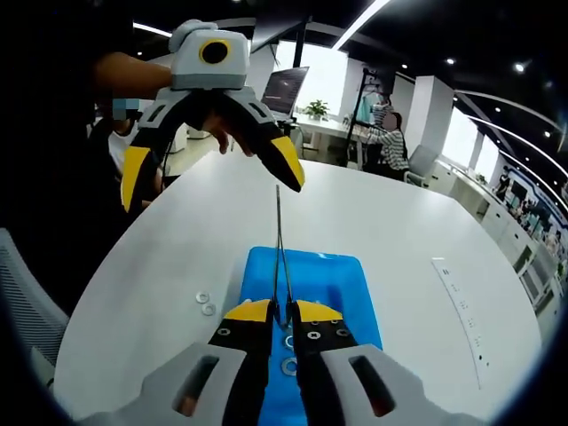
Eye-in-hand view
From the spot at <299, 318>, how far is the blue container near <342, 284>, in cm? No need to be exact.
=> 14 centimeters.
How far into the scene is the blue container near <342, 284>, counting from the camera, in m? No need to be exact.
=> 0.21 meters.
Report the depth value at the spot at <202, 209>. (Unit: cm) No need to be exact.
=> 32 centimeters.
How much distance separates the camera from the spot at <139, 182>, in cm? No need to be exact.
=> 9 centimeters.
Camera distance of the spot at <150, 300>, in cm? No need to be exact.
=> 16 centimeters.
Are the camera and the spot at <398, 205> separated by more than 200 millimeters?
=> Yes.
